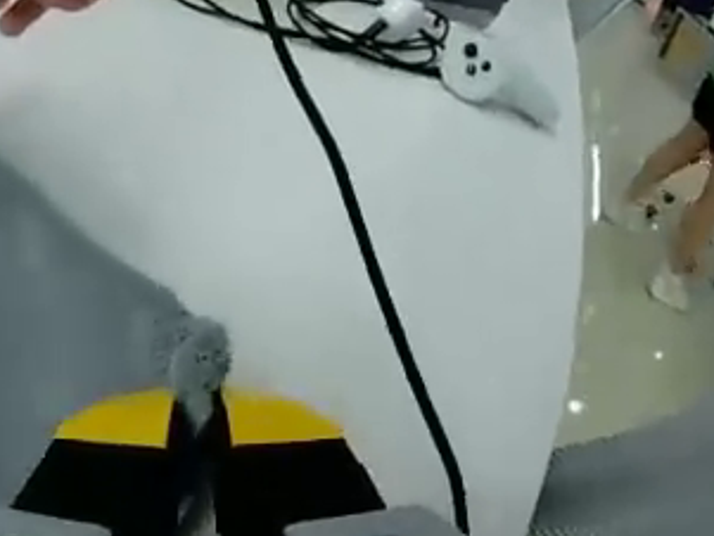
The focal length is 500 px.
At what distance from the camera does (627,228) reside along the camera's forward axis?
7.487 feet

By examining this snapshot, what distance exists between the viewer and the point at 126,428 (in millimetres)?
90

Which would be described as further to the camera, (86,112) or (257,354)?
(86,112)

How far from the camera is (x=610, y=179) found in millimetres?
2535

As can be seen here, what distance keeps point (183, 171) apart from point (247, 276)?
0.268 ft

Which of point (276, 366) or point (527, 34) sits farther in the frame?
point (527, 34)

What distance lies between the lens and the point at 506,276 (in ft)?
1.068

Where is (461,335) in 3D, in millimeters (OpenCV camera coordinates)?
(60, 39, 280)

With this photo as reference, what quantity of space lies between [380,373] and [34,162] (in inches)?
8.82

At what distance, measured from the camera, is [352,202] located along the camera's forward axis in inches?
12.32

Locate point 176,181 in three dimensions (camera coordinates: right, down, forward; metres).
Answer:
(-0.104, -0.049, 0.273)

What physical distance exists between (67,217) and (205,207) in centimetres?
7.7

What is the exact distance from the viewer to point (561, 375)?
287 millimetres

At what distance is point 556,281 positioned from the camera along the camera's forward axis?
34.0 cm

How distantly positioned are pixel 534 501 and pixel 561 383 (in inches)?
3.08

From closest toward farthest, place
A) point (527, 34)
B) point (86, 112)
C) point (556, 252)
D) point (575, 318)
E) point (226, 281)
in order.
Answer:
point (226, 281), point (86, 112), point (575, 318), point (556, 252), point (527, 34)

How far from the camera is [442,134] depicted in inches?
16.12

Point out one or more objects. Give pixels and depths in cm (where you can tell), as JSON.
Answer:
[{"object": "black cable", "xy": [364, 238]}, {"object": "white table", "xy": [164, 107], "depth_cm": 31.1}, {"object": "white controller", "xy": [485, 67], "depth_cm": 45.2}]
